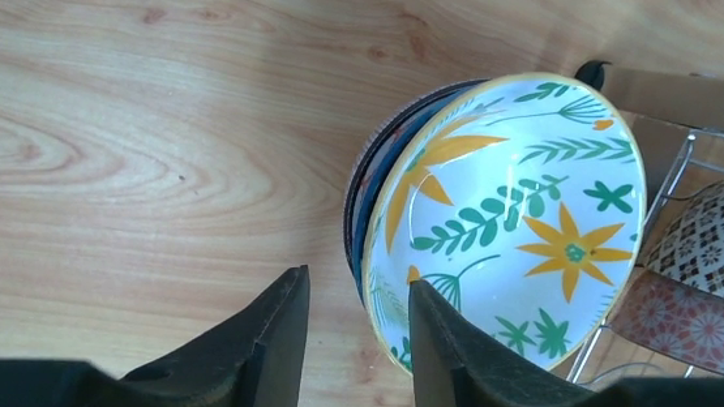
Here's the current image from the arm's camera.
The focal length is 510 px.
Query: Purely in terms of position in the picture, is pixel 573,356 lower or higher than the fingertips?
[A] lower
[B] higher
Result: A
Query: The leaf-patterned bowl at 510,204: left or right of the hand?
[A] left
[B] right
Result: B
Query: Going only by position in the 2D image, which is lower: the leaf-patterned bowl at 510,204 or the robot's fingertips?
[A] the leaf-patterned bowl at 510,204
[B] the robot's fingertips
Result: B
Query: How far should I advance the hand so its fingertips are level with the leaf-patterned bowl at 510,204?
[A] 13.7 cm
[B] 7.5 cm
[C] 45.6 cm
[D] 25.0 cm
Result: B
